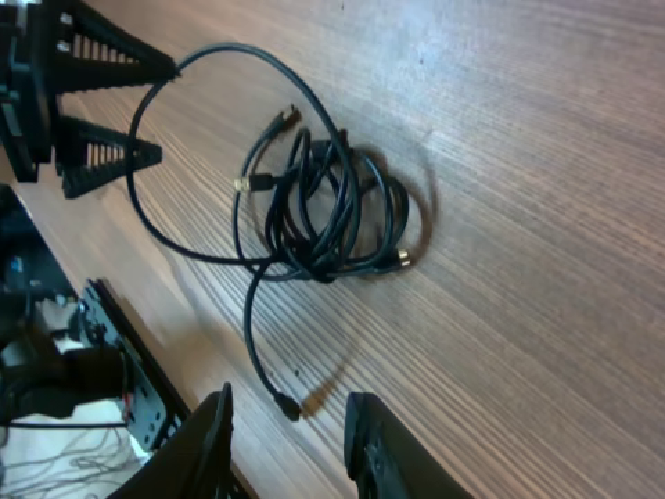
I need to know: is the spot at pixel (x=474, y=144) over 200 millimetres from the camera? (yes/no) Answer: Yes
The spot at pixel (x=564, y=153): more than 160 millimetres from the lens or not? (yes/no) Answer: Yes
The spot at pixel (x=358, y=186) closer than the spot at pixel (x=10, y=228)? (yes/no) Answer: Yes
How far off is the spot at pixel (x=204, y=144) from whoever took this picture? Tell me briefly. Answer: 486 millimetres.
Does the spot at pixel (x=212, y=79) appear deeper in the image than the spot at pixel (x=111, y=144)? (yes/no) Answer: Yes
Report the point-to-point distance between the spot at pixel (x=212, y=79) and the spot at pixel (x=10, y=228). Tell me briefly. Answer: It's about 1987 millimetres.
